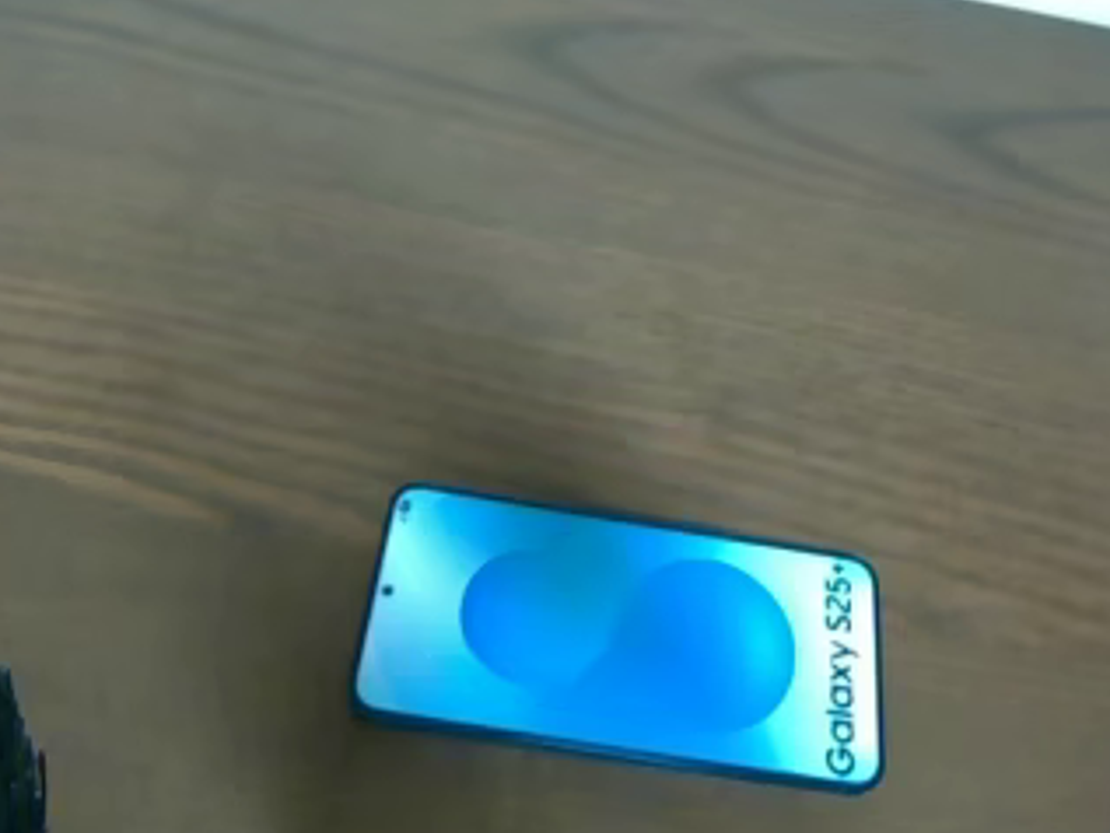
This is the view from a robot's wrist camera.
Question: What gripper opening do I need for the phone? Tell me briefly.
Answer: Looks like 2.9 inches.

Question: Length of the phone? Tell me briefly.
Answer: Around 6.0 inches, longest side.

Question: Depth of the phone from the viewer? Tell me briefly.
Answer: Close to 13.5 inches.

